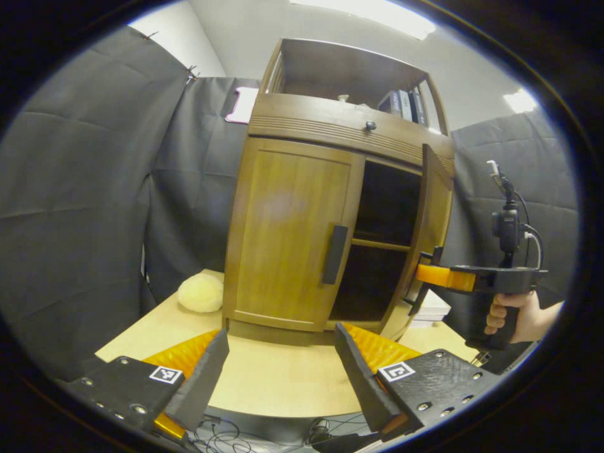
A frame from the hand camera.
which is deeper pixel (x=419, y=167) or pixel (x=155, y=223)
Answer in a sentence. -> Ranking pixel (x=419, y=167) and pixel (x=155, y=223) by depth, the farther comes out as pixel (x=155, y=223).
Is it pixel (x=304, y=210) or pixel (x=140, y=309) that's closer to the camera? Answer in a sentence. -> Looking at pixel (x=304, y=210) and pixel (x=140, y=309), what sits nearer the lens is pixel (x=304, y=210).
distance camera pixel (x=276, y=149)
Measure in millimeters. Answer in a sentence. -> Along the camera's viewing axis, pixel (x=276, y=149) is 414mm out.
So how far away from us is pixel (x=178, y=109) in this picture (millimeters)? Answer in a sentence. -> Pixel (x=178, y=109) is at a depth of 795mm.
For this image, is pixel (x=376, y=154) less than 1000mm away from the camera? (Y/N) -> Y
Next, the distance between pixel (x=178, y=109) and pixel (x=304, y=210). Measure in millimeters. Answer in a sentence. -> The distance separating pixel (x=178, y=109) and pixel (x=304, y=210) is roughly 1057mm.
